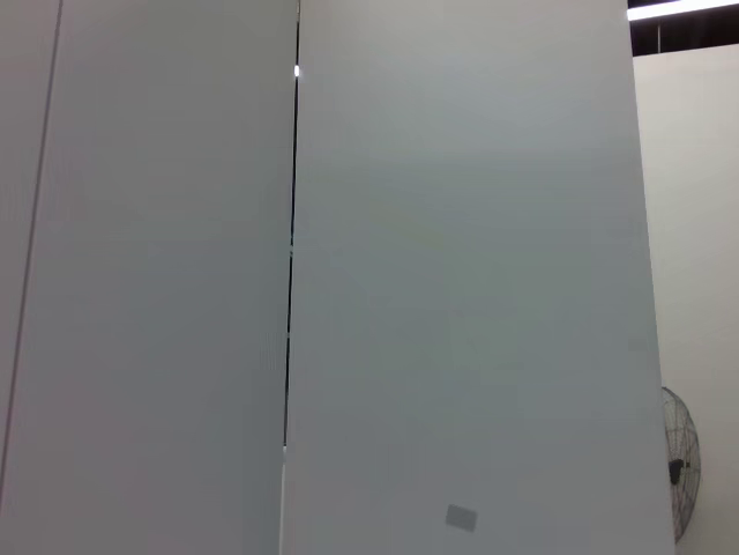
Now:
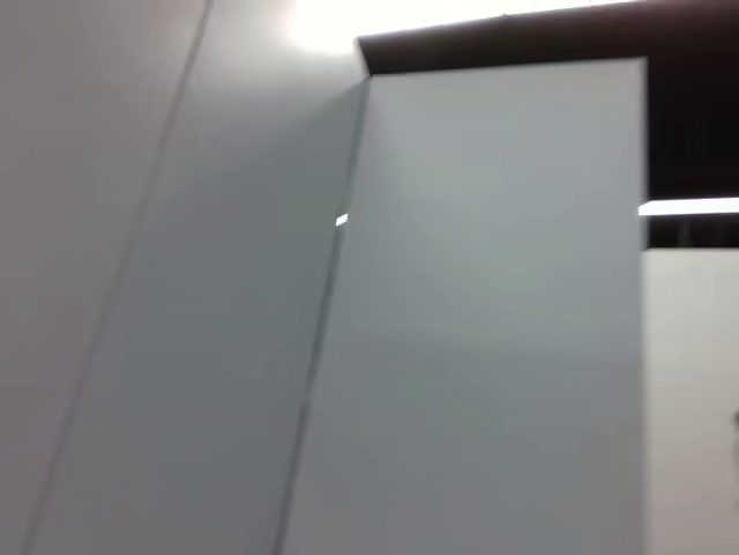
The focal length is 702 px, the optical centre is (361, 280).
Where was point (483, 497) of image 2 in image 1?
[481, 314]
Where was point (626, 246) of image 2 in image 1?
[613, 31]
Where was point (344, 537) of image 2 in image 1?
[346, 370]
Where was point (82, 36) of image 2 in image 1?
out of view
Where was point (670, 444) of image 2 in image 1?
[657, 252]
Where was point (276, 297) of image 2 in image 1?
[239, 135]
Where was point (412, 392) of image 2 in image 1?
[398, 220]
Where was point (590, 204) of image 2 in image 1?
out of view
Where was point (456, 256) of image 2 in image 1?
[430, 68]
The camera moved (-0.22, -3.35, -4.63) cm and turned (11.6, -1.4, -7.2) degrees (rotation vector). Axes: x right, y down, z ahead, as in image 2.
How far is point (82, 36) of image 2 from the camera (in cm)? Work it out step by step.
Same point in image 1: out of view, so can't triangulate
Depth ≈ 49.9 cm
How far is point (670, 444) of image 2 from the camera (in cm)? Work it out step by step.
Same point in image 1: (657, 252)
Lens distortion: small
With the camera's turn undone = (657, 252) rotated by (-11.6, 1.4, 7.2) degrees = (675, 435)
Disparity in y = 435 - 444 = -9 px, too small to triangulate
Depth ≈ 251.6 cm
